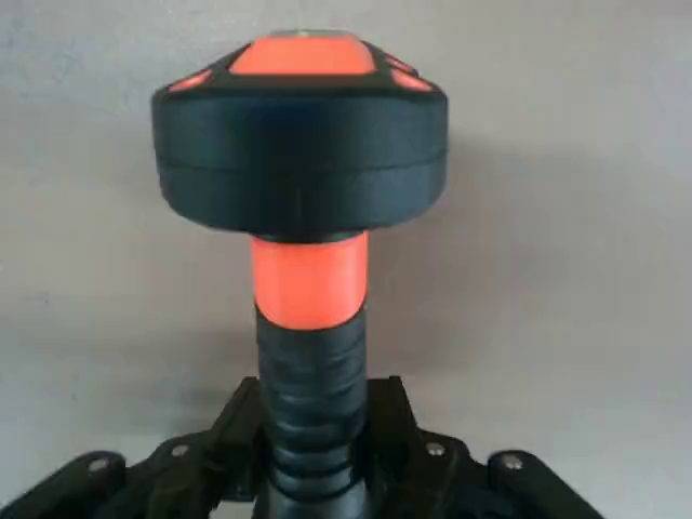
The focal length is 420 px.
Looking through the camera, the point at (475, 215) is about 0.186 m away.
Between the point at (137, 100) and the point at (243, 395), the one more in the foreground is the point at (243, 395).
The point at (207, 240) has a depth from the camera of 0.185 m.
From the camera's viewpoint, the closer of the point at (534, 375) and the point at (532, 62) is the point at (532, 62).
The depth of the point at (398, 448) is 0.104 m.
